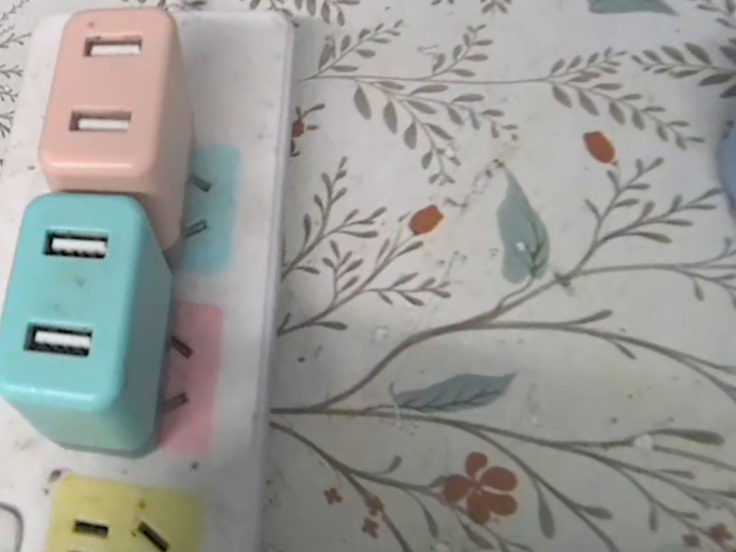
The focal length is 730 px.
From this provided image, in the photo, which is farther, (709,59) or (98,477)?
(709,59)

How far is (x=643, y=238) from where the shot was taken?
22.9 cm

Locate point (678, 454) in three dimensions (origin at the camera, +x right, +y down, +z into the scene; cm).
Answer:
(6.6, 3.9, 21.0)

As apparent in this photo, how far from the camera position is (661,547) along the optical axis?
0.201 m

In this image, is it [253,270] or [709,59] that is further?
[709,59]

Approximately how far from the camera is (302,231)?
0.717 feet

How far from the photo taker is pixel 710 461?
210 millimetres

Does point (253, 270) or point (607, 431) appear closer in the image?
point (253, 270)

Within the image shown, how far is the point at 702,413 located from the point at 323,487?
0.293ft

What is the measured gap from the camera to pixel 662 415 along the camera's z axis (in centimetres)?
21.3

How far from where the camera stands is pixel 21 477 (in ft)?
0.506

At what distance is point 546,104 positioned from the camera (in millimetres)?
242

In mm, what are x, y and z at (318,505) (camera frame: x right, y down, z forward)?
(-14, 54, 192)

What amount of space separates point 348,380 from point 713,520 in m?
0.082

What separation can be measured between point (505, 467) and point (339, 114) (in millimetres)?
103

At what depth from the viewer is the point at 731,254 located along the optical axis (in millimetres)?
230

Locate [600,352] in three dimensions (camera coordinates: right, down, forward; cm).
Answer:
(5.2, 1.8, 21.6)

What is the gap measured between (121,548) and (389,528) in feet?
0.226

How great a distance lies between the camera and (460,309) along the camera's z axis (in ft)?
0.708

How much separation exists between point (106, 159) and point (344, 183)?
10.0 centimetres

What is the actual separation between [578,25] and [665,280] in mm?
77

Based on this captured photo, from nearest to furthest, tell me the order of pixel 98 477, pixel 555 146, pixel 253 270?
pixel 98 477 < pixel 253 270 < pixel 555 146

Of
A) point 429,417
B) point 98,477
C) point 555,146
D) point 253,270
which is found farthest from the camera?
point 555,146
